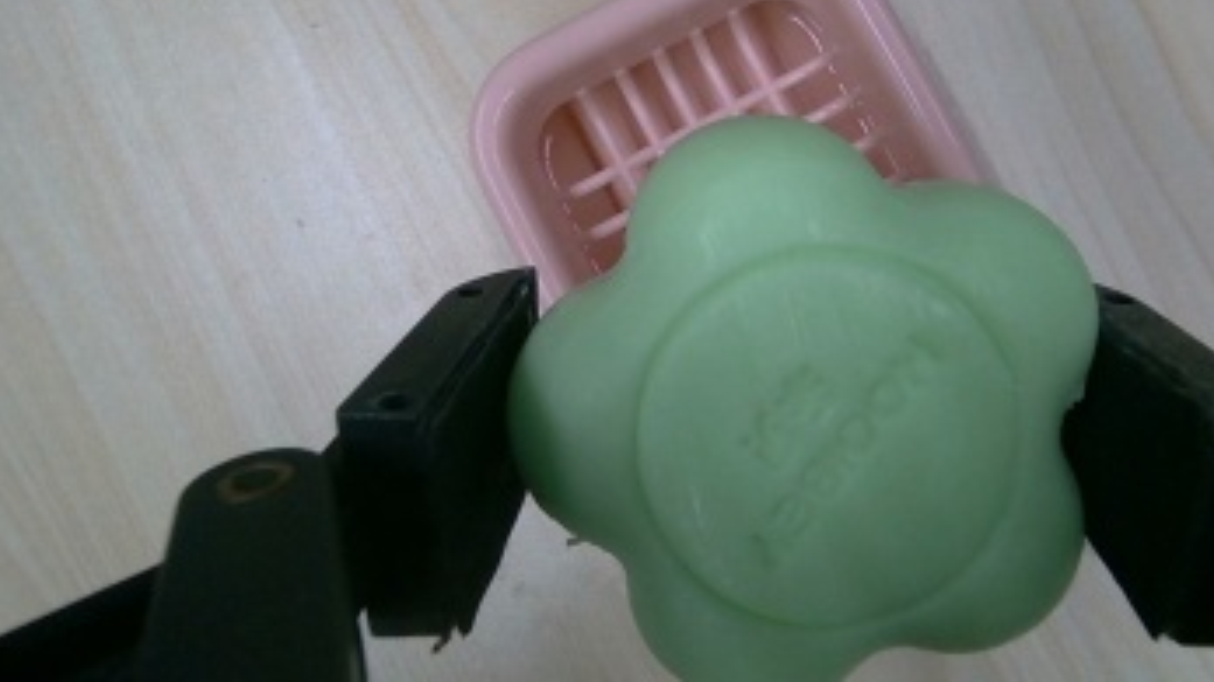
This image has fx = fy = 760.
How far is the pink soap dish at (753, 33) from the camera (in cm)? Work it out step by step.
Real size: about 8.4 cm
Edge pixels: (482, 164), (905, 40)
Apparent size = sqrt((905 - 482)^2 + (164 - 40)^2) = 441 px
Distance = focal length * real size / apparent size = 760 * 8.4 / 441 = 14.5 cm
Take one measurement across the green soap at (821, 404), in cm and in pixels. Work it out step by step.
Real size: about 5.6 cm
Edge pixels: (512, 383), (1057, 420)
Apparent size = sqrt((1057 - 512)^2 + (420 - 383)^2) = 546 px
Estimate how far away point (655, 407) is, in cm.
7.1
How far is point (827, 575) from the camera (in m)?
0.072
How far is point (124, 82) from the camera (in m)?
0.179
